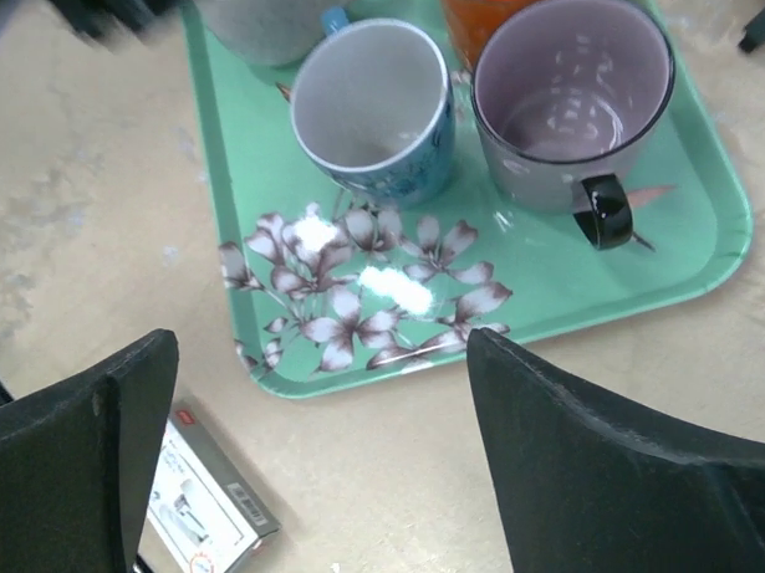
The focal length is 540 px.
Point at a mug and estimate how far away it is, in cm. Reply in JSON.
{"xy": [575, 70], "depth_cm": 29.9}
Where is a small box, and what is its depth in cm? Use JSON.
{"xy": [213, 522], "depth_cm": 33.0}
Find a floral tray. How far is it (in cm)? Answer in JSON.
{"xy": [366, 286], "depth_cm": 35.7}
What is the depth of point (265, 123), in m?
0.410
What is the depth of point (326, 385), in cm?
34.6
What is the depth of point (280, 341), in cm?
37.1
